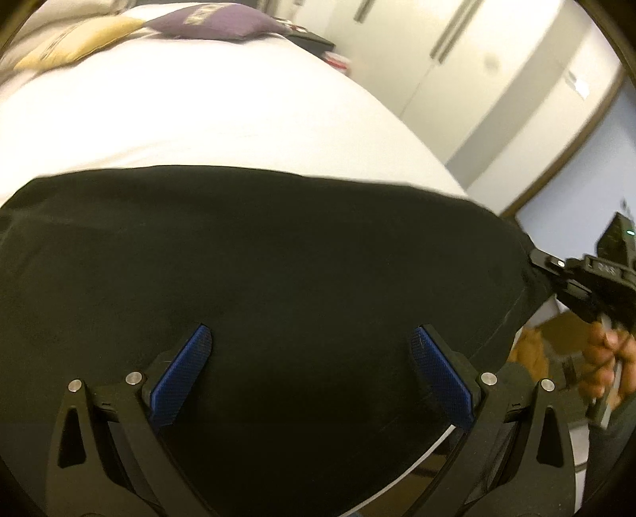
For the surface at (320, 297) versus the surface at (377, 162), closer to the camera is the surface at (320, 297).
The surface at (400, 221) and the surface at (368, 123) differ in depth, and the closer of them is the surface at (400, 221).
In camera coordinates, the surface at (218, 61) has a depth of 13.8 inches.
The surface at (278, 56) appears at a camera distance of 18.8 inches.
